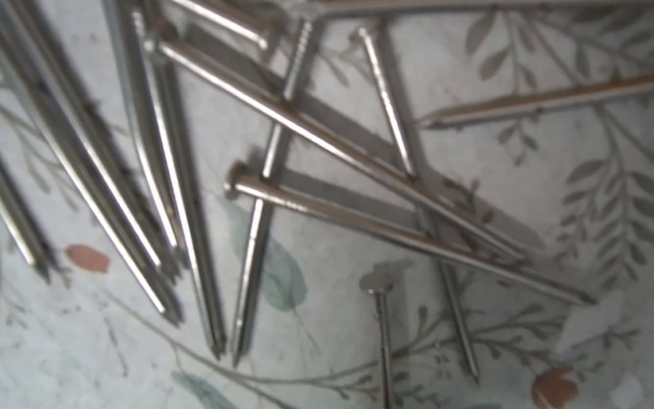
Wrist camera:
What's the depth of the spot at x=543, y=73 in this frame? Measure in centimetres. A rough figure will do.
7 cm.
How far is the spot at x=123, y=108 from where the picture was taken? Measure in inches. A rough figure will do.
3 in.
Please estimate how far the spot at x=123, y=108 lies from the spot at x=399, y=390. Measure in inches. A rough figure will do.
3 in.
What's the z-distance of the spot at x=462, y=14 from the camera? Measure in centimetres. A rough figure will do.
7 cm.
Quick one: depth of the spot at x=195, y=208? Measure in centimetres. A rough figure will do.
8 cm.
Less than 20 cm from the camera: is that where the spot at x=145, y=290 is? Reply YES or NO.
YES.
